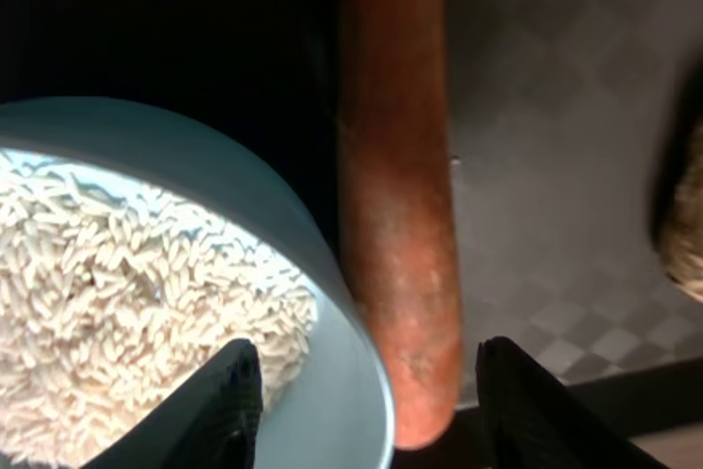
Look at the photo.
Tell me if the rice located at (74, 293) is further right than the fingers.
No
Approach-axis distance from fingertips to the rice located at (74, 293), please.
2.1 cm
